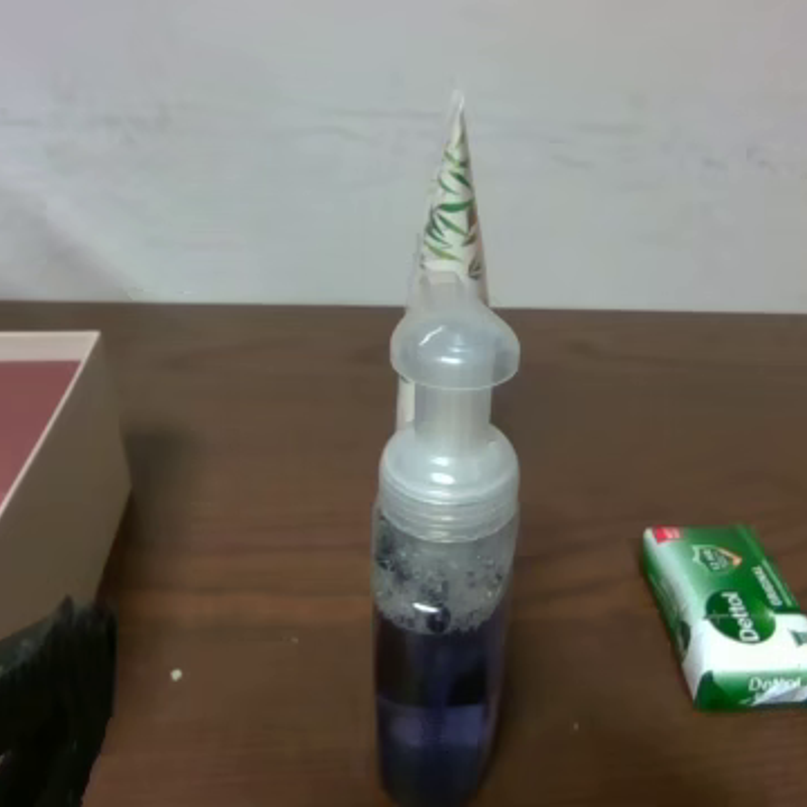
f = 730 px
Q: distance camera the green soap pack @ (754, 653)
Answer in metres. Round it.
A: 0.28
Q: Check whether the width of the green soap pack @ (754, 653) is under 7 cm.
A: yes
